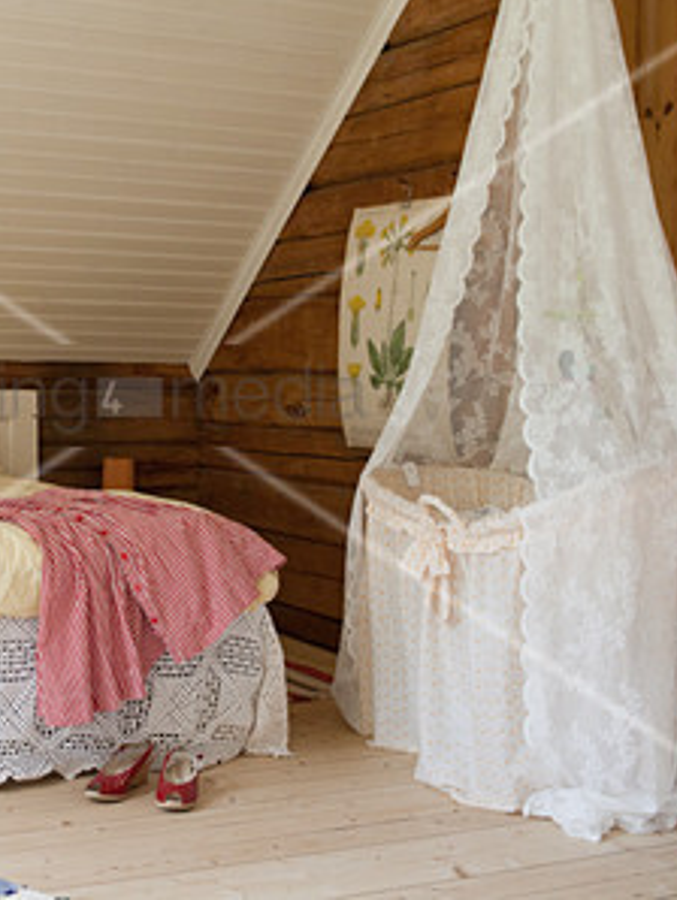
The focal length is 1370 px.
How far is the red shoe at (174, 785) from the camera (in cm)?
313.9
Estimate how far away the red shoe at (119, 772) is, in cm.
320.1
